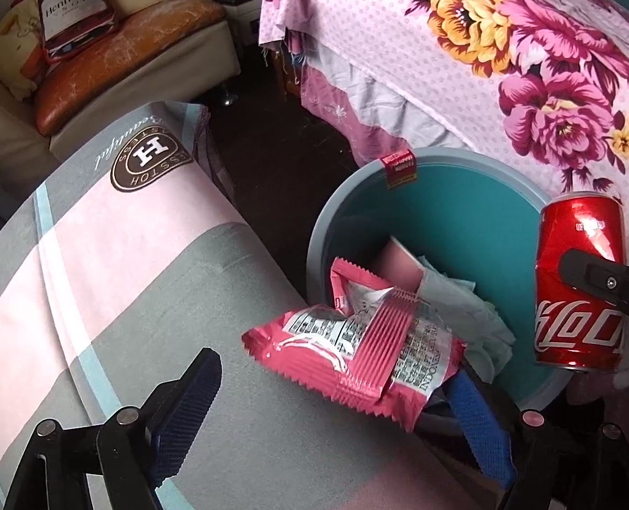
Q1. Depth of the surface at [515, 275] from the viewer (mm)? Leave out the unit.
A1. 291

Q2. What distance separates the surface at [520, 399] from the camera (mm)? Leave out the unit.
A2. 169

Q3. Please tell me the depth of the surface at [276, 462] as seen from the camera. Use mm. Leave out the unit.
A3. 118

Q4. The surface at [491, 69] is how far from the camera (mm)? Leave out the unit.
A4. 246

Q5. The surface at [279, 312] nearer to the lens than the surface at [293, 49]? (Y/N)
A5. Y.

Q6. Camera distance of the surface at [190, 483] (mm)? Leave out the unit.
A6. 115

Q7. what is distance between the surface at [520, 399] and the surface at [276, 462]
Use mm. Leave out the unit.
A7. 171

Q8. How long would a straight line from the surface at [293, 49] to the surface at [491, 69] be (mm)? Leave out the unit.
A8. 339

